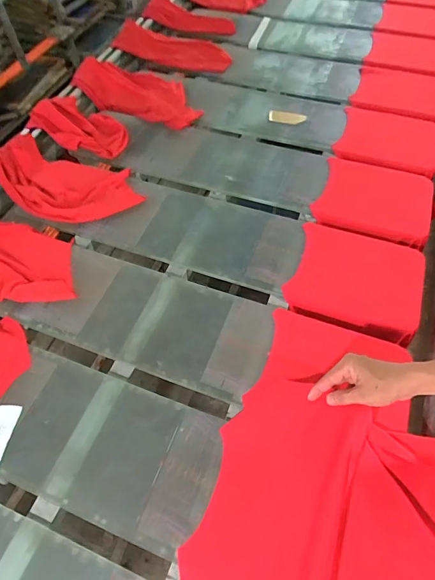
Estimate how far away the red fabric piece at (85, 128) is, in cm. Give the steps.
Endpoints: (35, 105), (123, 150)
Real size ≈ 26.4 cm
Apparent size = √((123 - 35)² + (150 - 105)²) = 99 px
Focal length ≈ 370 px
Distance from the camera = focal length × real size / apparent size = 370 × 26.4 / 99 = 98.7 cm
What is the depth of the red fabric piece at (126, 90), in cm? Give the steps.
Endpoints: (74, 76), (201, 116)
Real size ≈ 38.0 cm
Apparent size = √((201 - 74)² + (116 - 76)²) = 133 px
Distance from the camera = focal length × real size / apparent size = 370 × 38.0 / 133 = 105.7 cm
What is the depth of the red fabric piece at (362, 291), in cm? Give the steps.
Endpoints: (282, 285), (418, 327)
Real size ≈ 28.3 cm
Apparent size = √((418 - 282)² + (327 - 285)²) = 142 px
Distance from the camera = focal length × real size / apparent size = 370 × 28.3 / 142 = 73.7 cm
